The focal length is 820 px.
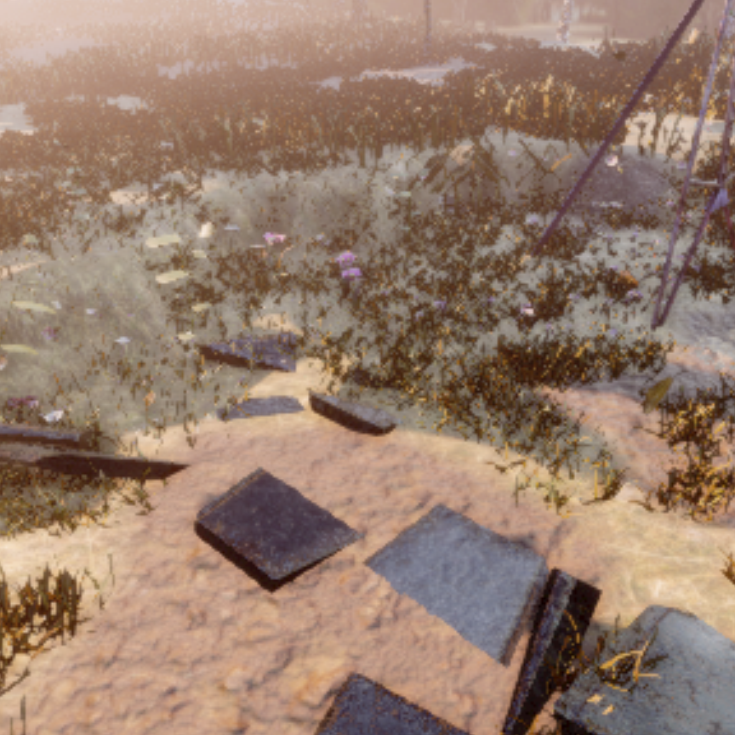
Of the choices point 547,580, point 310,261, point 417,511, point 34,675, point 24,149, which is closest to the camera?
point 34,675

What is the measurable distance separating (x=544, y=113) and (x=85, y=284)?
14.0m

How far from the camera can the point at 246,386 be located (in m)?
10.3

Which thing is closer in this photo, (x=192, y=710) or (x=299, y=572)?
(x=192, y=710)

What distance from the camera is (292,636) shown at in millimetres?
6655

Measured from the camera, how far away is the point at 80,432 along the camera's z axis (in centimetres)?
902

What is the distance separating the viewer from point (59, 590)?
23.5 feet

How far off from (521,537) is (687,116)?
18127 mm

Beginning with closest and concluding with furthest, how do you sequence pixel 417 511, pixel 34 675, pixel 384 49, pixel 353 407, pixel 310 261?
pixel 34 675 → pixel 417 511 → pixel 353 407 → pixel 310 261 → pixel 384 49

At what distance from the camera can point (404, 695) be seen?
602 centimetres

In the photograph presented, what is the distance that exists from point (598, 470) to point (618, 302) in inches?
195

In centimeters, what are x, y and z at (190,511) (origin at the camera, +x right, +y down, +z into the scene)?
(-173, 144, 831)

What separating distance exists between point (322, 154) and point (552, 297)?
709 centimetres

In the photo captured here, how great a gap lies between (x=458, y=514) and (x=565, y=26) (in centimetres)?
5480

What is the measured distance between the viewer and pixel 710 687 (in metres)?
5.67

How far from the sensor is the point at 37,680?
6466mm

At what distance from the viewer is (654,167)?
17304 mm

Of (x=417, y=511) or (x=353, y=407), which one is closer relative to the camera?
(x=417, y=511)

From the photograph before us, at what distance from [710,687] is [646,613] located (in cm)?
86

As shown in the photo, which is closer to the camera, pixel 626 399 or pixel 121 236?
pixel 626 399

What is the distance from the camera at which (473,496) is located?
8222 millimetres

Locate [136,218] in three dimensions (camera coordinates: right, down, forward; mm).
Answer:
(-3761, -2473, 13926)

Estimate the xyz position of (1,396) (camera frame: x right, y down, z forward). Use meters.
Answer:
(-4.56, 0.37, 10.70)
